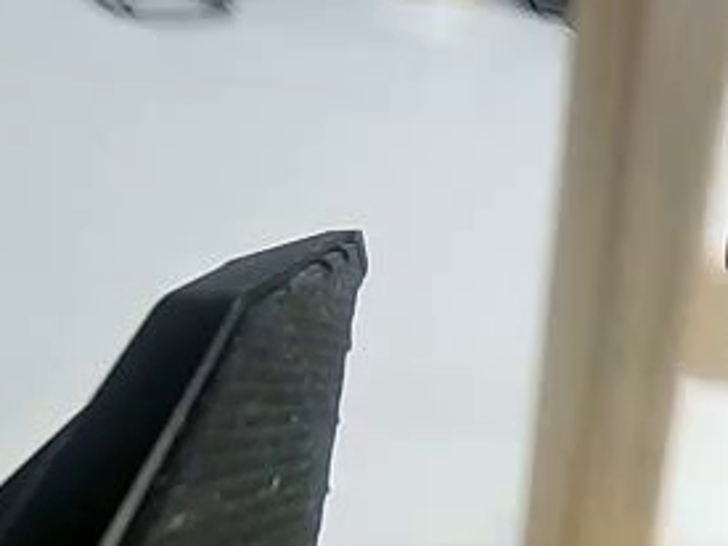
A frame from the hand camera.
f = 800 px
Say how much deeper pixel (493, 518) sits than the upright leg seen at (639, 173). No need to be exact.
15 cm
Find the difference in distance from the camera, pixel (131, 27) versus pixel (668, 117). No need to be exact.
48 cm
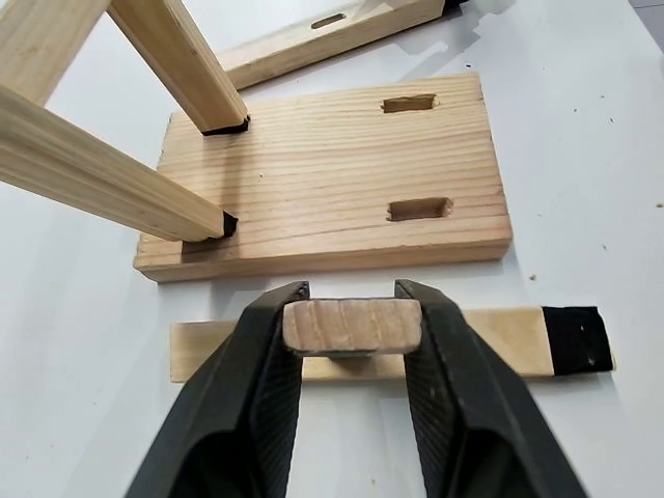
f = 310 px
Say how much deeper pixel (167, 241) sits than the short crossbar seen at (353, 325). No need to be exact.
12 cm
